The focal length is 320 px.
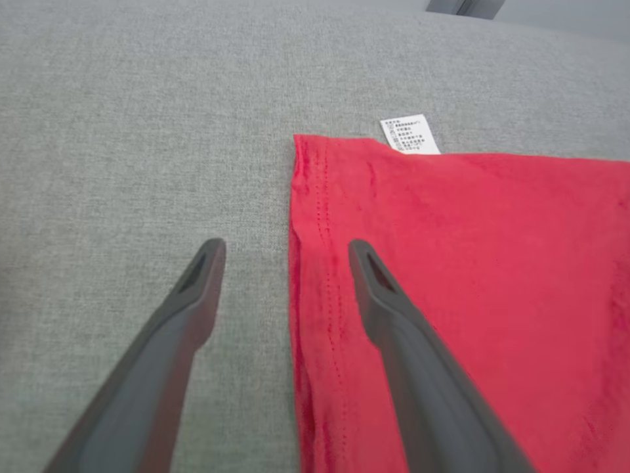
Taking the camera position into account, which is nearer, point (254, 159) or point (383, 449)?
point (383, 449)

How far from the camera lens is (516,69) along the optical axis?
21.2 centimetres

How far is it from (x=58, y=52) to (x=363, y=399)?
246mm

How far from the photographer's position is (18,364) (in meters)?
0.115

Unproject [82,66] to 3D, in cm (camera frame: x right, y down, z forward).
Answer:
(-13.3, -9.7, 17.0)

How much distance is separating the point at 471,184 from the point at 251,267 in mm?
117

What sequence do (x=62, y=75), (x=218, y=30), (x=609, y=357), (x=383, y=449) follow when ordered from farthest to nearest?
(x=218, y=30) → (x=62, y=75) → (x=609, y=357) → (x=383, y=449)

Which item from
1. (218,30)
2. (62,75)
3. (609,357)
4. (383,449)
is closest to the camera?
(383,449)

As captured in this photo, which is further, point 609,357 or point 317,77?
point 317,77

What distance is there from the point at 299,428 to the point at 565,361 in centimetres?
11.6

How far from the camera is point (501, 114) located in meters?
0.191

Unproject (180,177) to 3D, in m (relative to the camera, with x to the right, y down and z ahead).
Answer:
(-0.065, -0.028, 0.150)

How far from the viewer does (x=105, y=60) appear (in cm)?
17.4

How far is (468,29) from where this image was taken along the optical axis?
0.227 meters

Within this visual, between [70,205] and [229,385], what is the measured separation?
107mm

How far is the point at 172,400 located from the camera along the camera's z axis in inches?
2.55

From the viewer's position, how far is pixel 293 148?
6.44 inches

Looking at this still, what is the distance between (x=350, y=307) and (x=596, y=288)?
120mm

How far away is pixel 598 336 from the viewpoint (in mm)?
147

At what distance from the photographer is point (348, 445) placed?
11.9 cm

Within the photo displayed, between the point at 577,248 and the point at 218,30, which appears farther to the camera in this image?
the point at 218,30

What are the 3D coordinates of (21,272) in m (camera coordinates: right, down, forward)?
(-0.123, 0.015, 0.126)

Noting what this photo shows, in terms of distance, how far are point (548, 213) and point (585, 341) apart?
0.204 ft
